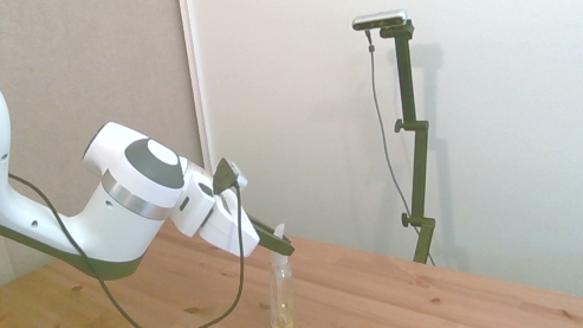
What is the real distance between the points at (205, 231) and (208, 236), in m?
0.008
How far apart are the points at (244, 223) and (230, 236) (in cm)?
4.5
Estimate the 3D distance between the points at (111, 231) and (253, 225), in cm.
23.6
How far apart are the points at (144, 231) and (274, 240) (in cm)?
23.9
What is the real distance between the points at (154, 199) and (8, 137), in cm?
17.4
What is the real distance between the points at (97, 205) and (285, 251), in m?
0.319
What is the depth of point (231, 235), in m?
0.628
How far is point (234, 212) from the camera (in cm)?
69.0
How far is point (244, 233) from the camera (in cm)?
63.0
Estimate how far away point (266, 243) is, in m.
0.728
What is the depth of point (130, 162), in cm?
55.5
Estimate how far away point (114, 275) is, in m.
0.577
